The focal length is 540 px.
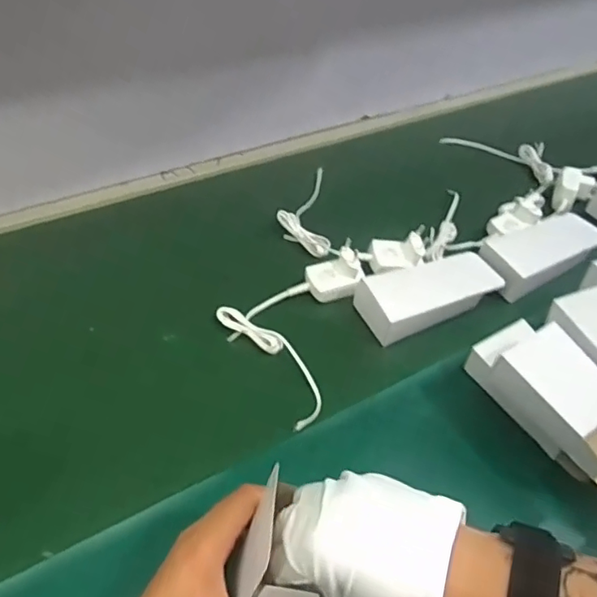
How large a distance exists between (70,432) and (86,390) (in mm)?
44

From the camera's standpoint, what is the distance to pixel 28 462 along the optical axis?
0.507 meters

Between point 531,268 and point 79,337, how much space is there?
492 mm

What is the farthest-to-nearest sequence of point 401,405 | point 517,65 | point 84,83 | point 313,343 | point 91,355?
point 517,65 > point 84,83 > point 313,343 > point 91,355 > point 401,405

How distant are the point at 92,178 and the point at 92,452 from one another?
0.406 m

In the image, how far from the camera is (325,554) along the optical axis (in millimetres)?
259

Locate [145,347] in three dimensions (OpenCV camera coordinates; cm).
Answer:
(-16.1, 5.2, 57.2)

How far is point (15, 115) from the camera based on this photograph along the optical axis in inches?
26.95

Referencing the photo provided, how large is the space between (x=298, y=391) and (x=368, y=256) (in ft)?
0.560

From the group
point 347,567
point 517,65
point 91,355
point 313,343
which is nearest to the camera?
point 347,567

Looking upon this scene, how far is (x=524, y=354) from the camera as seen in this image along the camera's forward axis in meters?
0.468

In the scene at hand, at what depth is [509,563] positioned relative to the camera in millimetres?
251

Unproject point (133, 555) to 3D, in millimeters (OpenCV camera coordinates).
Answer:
(-128, 201, 412)

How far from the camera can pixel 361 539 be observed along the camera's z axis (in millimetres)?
265

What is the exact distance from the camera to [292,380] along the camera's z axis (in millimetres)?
595

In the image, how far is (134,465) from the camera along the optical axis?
554 mm

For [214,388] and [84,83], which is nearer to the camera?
[214,388]

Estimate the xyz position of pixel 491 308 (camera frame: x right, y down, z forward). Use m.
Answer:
(0.219, 0.012, 0.621)

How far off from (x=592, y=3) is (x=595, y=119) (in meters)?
0.231

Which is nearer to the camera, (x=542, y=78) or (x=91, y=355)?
(x=91, y=355)

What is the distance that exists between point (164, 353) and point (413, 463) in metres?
0.280

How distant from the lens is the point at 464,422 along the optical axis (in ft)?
1.631

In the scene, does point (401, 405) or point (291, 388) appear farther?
point (291, 388)
